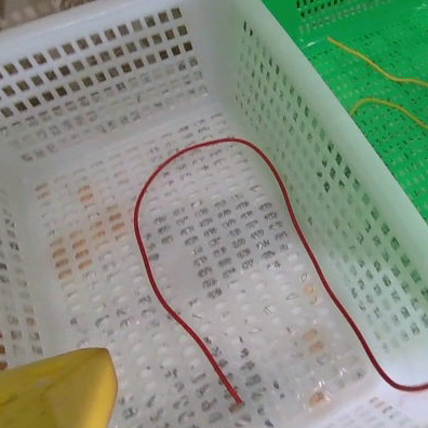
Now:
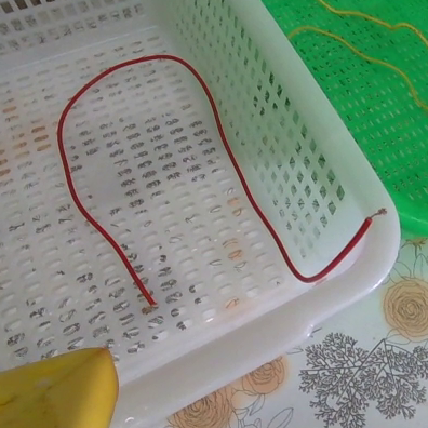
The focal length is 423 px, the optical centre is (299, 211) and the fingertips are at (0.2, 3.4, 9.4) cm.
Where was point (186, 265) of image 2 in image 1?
[268, 358]
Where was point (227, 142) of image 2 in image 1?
[298, 224]
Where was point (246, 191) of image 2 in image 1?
[320, 276]
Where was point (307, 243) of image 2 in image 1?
[392, 343]
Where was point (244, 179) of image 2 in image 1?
[318, 264]
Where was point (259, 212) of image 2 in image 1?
[335, 299]
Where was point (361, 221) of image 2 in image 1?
out of view
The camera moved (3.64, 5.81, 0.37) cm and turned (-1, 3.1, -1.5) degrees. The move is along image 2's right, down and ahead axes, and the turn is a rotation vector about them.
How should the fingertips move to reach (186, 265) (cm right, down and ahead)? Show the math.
In image 1: (268, 358)
Lens distortion: small
Corrected for the turn = (268, 358) rotated by (1, -3.1, 1.5) degrees = (241, 349)
Shift in y = 349 − 265 = 84 px
Pixels from centre = 349 − 211 = 138 px
Depth = (focal length × move down − pixels from centre × move ahead) / shift = (423 × 5.81 − 138 × 0.37) / 84 = (2457.63 − 51.06) / 84 = 2406.57 / 84 = 28.6 cm
Right of the camera = (x − centre x) × depth / focal length = (186 − 299) × 28.6 / 423 = -7.6 cm
Down from the camera = (y − centre y) × depth / focal length = (265 − 211) × 28.6 / 423 = 3.7 cm
Offset = (right, down, depth) − fingertips = (-7.6, 3.7, 28.6) − (0.2, 3.4, 9.4) = (-7.8, 0.3, 19.2) cm
Between the fingers? no
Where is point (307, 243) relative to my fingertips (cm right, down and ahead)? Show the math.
In image 1: (392, 343)
Lens distortion: small
Corrected for the turn = (392, 343) rotated by (1, -3.1, 1.5) degrees = (365, 336)
Shift in y = 336 − 243 = 93 px
Pixels from centre = 336 − 211 = 125 px
Depth = (focal length × move down − pixels from centre × move ahead) / shift = (423 × 5.81 − 125 × 0.37) / 93 = (2457.63 − 46.25) / 93 = 2411.38 / 93 = 25.9 cm
Right of the camera = (x − centre x) × depth / focal length = (307 − 299) × 25.9 / 423 = 0.5 cm
Down from the camera = (y − centre y) × depth / focal length = (243 − 211) × 25.9 / 423 = 2.0 cm
Offset = (right, down, depth) − fingertips = (0.5, 2.0, 25.9) − (0.2, 3.4, 9.4) = (0.3, -1.4, 16.5) cm
Between the fingers? no
